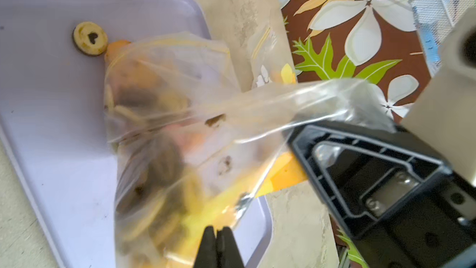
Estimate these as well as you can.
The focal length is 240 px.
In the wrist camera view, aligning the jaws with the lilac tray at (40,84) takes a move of 15 centimetres to the left and 1 centimetre up.
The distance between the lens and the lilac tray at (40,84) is 20 centimetres.
